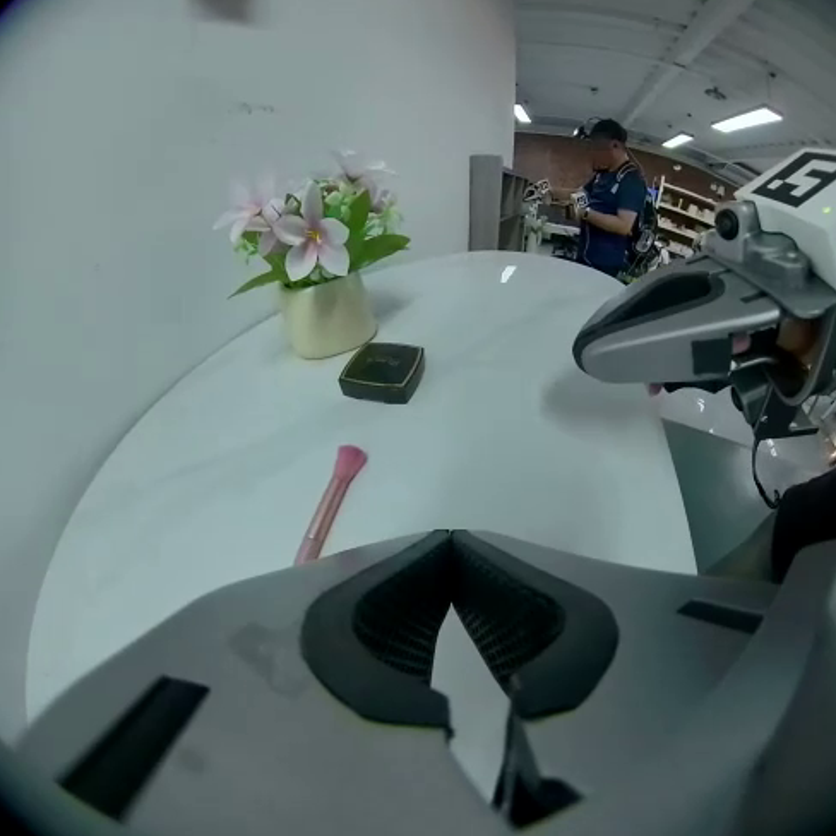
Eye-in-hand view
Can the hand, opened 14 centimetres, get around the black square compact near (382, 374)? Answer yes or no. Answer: yes
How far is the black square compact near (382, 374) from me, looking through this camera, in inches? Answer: 8.2 inches
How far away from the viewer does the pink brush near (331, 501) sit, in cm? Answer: 15.1 centimetres
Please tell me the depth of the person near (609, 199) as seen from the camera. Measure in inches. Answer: 44.3 inches
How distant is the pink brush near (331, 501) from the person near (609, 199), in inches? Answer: 75.8 inches
